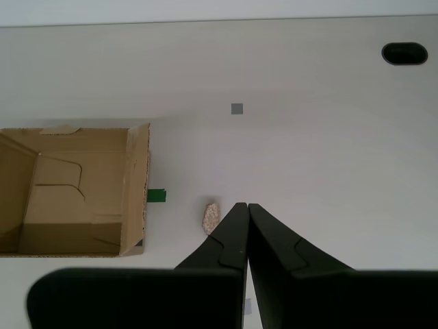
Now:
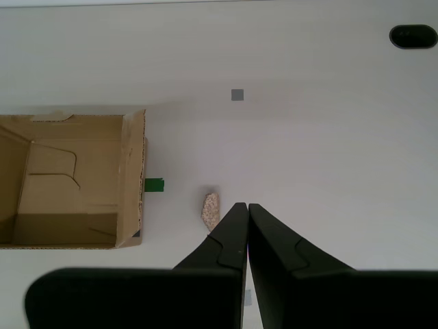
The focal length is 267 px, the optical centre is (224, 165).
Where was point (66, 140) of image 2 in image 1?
[72, 152]
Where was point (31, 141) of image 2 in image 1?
[39, 153]
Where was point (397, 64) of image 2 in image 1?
[389, 79]
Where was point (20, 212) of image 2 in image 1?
[26, 222]
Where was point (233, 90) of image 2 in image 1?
[233, 105]
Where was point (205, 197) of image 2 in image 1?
[206, 207]
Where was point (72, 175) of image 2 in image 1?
[77, 186]
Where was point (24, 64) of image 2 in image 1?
[34, 79]
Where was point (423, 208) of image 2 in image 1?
[418, 217]
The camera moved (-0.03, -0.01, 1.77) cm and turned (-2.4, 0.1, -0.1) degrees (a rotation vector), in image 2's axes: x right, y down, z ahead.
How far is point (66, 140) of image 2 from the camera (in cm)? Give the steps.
Match in image 1: (72, 152)
Lens distortion: small
Corrected for the turn = (72, 152) rotated by (2.4, -0.1, 0.1) degrees = (71, 140)
Disparity in x = 71 − 66 = 5 px, too small to triangulate
Depth ≈ 51.3 cm
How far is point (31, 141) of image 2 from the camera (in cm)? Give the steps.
Match in image 1: (39, 153)
Lens distortion: small
Corrected for the turn = (39, 153) rotated by (2.4, -0.1, 0.1) degrees = (38, 141)
Disparity in x = 38 − 31 = 7 px, too small to triangulate
Depth ≈ 51.1 cm
